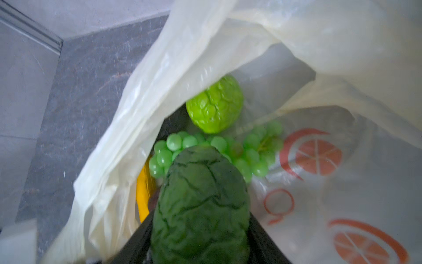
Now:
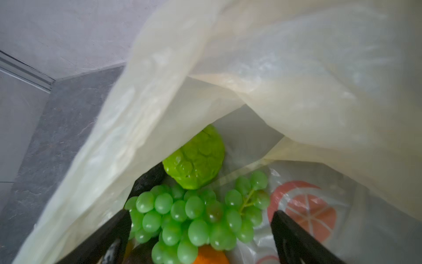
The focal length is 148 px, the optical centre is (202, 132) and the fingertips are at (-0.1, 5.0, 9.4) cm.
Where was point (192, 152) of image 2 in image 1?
[216, 97]
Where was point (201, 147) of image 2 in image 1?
[224, 93]
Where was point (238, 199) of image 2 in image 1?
[256, 142]
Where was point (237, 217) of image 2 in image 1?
[255, 154]
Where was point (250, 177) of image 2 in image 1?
[266, 126]
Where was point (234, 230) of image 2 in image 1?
[252, 164]
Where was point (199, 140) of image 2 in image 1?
[222, 87]
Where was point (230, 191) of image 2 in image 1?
[249, 135]
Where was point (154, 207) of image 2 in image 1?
[182, 146]
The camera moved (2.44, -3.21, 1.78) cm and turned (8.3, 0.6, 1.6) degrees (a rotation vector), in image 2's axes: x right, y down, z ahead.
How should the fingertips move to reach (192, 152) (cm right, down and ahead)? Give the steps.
Match in image 1: (216, 97)
Lens distortion: small, but non-square pixels can throw off triangulation
Estimated depth ~ 15.2 cm
Right of the camera = (x - centre x) * depth / focal length = (192 - 202) * 15.2 / 148 = -1.0 cm
Down from the camera = (y - centre y) * depth / focal length = (152 - 132) * 15.2 / 148 = 2.1 cm
Offset = (right, down, depth) - fingertips = (-1.0, 2.1, 15.2) - (-0.1, 5.0, 9.4) = (-0.9, -2.9, 5.8) cm
Would closing now pinch that exact spot? no
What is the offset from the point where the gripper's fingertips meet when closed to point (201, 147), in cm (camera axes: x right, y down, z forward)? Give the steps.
Match in image 1: (224, 93)
Lens distortion: small, but non-square pixels can throw off triangulation
Estimated depth ~ 15.6 cm
Right of the camera = (x - centre x) * depth / focal length = (201 - 202) * 15.6 / 148 = -0.1 cm
Down from the camera = (y - centre y) * depth / focal length = (147 - 132) * 15.6 / 148 = 1.6 cm
Offset = (right, down, depth) - fingertips = (-0.1, 1.6, 15.6) - (-0.1, 5.0, 9.4) = (0.0, -3.4, 6.2) cm
Would closing now pinch that exact spot? no
